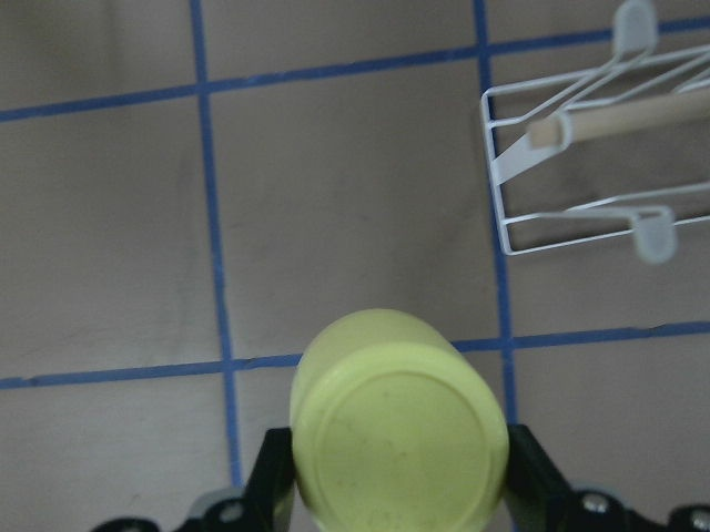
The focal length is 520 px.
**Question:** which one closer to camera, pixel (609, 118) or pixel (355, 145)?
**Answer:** pixel (609, 118)

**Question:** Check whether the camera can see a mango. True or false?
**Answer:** false

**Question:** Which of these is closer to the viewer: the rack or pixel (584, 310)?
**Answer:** the rack

